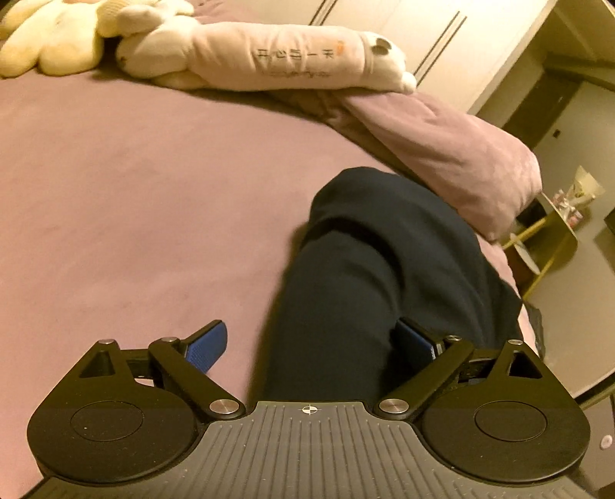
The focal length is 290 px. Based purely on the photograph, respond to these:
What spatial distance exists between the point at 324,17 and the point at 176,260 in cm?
206.1

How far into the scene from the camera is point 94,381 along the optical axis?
59 millimetres

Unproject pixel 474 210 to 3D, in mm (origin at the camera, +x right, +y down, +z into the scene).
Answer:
(360, -99, 552)

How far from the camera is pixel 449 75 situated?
5.056 ft

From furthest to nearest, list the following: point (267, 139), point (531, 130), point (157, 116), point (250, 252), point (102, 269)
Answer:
point (531, 130) → point (267, 139) → point (157, 116) → point (250, 252) → point (102, 269)

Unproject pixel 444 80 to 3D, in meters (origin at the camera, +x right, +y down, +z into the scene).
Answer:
(0.935, -1.217, 1.577)

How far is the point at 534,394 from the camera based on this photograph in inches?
2.07

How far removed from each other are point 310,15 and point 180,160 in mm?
1925

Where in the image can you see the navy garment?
[376, 276]

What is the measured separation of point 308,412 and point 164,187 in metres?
0.291

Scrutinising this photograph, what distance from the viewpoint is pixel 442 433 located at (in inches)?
1.93

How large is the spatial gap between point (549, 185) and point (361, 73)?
2470 millimetres

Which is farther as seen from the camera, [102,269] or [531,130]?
[531,130]

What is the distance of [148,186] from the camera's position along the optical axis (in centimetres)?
27.0

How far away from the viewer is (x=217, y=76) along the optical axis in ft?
1.471

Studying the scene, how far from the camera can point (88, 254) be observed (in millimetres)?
193

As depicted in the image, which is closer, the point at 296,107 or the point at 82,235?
the point at 82,235

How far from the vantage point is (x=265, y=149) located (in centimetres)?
42.0
